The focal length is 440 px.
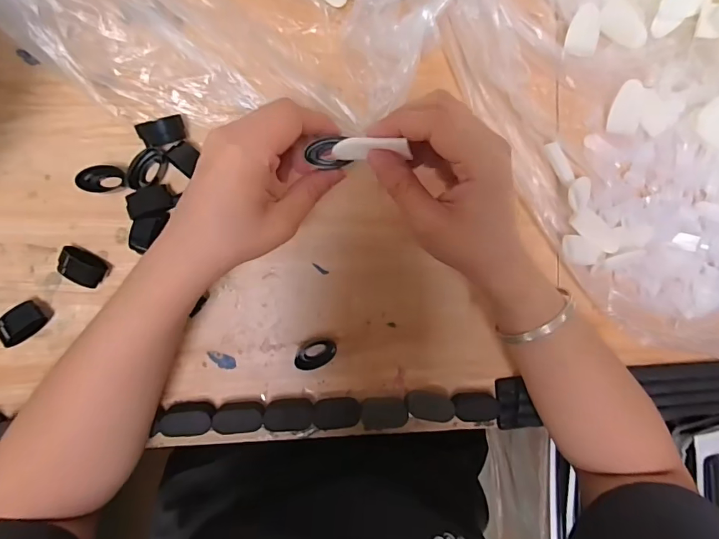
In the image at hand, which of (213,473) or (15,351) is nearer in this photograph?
(15,351)

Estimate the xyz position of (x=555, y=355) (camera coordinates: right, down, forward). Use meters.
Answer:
(0.135, 0.059, 0.302)

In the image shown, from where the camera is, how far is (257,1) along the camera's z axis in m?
0.34

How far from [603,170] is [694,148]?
8.3cm

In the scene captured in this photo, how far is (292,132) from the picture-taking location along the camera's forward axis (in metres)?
0.24

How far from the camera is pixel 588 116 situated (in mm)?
363

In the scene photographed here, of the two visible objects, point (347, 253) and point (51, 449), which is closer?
point (51, 449)

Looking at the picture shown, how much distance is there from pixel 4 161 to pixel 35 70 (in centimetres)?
7.2

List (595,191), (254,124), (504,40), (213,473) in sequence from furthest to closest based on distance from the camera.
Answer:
(213,473) > (595,191) > (504,40) > (254,124)

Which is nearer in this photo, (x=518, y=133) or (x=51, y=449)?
(x=51, y=449)

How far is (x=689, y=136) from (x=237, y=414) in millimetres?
435

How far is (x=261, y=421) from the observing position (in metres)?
0.34

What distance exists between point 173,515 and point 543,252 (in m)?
0.43

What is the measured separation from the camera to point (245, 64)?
12.92 inches

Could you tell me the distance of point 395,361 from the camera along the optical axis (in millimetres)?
366

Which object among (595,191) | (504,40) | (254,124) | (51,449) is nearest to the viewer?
(254,124)

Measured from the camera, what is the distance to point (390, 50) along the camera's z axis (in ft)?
1.03

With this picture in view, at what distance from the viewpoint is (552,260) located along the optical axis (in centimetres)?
37.2

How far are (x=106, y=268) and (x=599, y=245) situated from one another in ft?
1.28

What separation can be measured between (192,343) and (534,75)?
35.0cm

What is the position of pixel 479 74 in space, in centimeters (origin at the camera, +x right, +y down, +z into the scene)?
(9.4, -15.3, 33.5)

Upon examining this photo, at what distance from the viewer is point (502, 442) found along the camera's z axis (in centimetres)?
86.8

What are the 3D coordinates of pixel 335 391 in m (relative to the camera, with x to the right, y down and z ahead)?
(-0.019, 0.099, 0.365)
